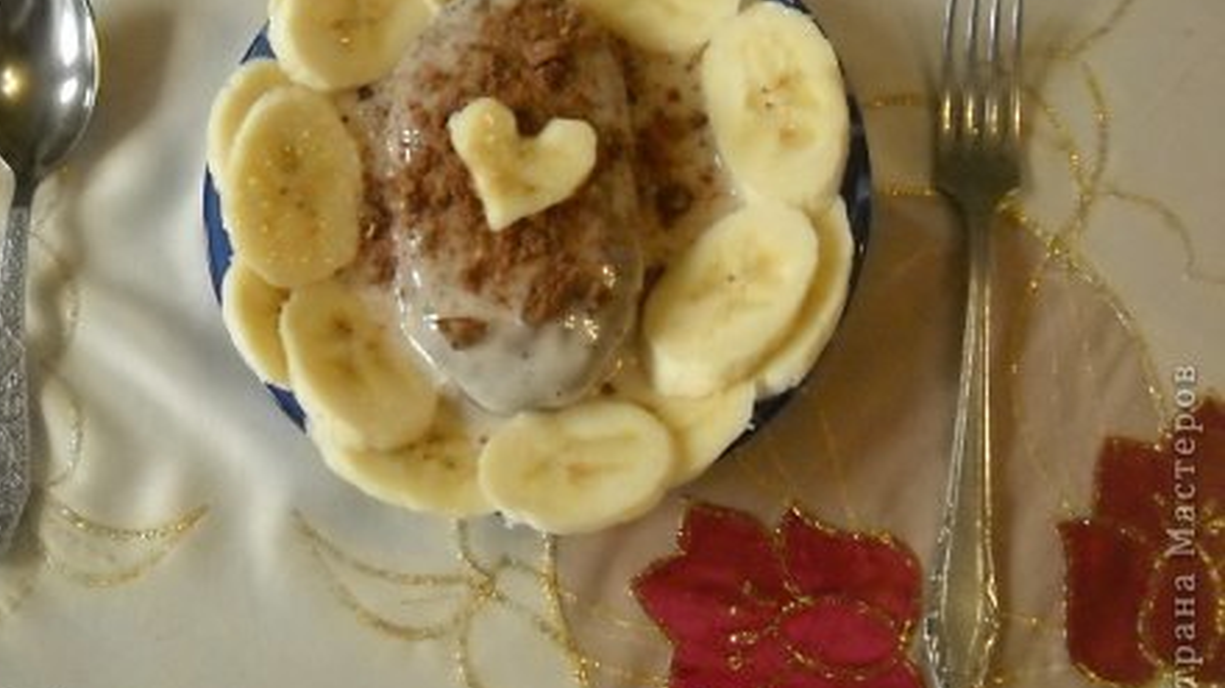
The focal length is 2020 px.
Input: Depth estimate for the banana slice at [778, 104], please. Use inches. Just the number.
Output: 19
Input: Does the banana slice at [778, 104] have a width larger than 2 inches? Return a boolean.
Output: false
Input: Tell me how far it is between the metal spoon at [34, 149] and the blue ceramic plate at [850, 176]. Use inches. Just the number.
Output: 8
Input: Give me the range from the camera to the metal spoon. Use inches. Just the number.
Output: 20
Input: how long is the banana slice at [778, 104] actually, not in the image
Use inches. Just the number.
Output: 2
